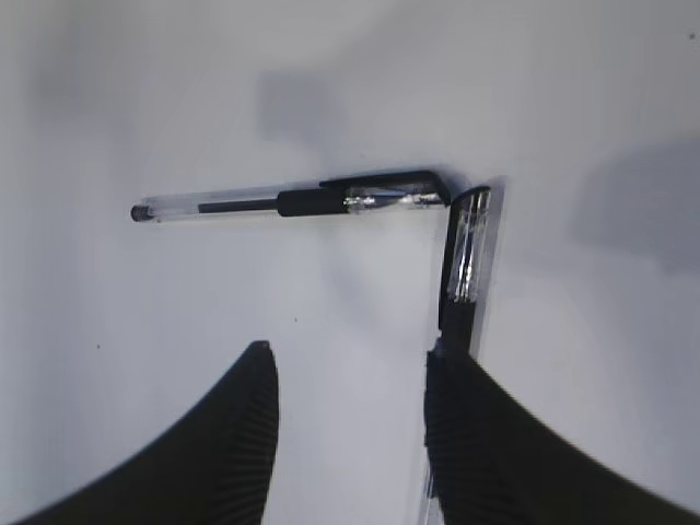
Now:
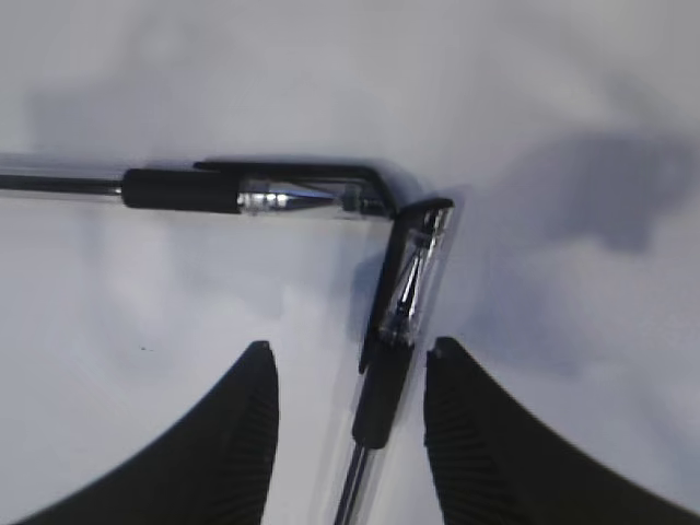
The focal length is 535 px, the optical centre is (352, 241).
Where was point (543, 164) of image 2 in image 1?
[560, 152]
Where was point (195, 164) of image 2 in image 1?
[320, 183]
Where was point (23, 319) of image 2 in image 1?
[225, 300]
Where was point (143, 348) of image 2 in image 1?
[296, 317]
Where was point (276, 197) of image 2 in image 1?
[368, 199]
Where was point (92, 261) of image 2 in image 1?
[263, 257]
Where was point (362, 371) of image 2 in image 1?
[440, 326]
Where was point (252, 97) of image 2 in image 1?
[352, 134]
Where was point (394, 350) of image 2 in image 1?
[459, 306]
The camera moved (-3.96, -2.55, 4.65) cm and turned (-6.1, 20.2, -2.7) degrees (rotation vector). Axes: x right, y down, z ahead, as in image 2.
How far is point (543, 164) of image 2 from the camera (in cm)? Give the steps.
Match in image 1: (560, 152)
Lens distortion: small
Without the rotation = (560, 152) rotated by (6.1, -20.2, 2.7) degrees = (369, 105)
Shift in x = 369 - 543 = -174 px
Pixels from centre = 369 - 352 = 17 px
Depth = (focal length * move right - pixels from centre * move ahead) / shift = (535 * (-3.96) - 17 * 4.65) / (-174) = (-2118.6 - 79.05) / (-174) = -2197.65 / (-174) = 12.6 cm
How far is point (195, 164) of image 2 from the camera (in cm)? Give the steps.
Match in image 1: (320, 183)
Lens distortion: small
Without the rotation = (320, 183) rotated by (6.1, -20.2, 2.7) degrees = (120, 110)
Shift in x = 120 - 195 = -75 px
Pixels from centre = 120 - 352 = -232 px
Depth = (focal length * move right - pixels from centre * move ahead) / shift = (535 * (-3.96) - (-232) * 4.65) / (-75) = (-2118.6 - (-1078.8)) / (-75) = -1039.8 / (-75) = 13.9 cm
